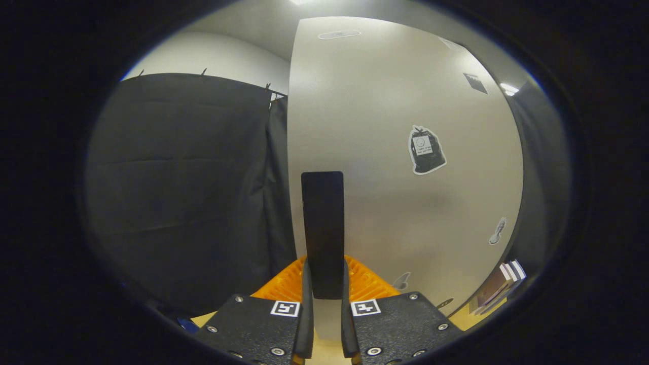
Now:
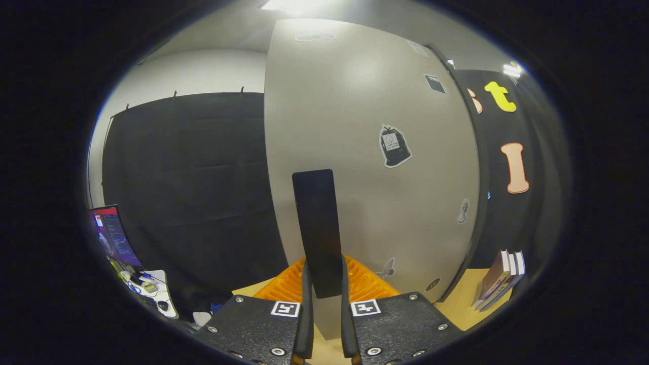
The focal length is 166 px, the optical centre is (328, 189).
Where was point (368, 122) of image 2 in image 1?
[399, 120]
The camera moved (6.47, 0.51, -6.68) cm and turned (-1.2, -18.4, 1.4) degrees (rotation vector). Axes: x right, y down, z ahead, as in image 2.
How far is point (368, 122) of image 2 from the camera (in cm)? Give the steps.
In image 1: (399, 120)
Lens distortion: too large to triangulate
Depth ≈ 17.9 cm
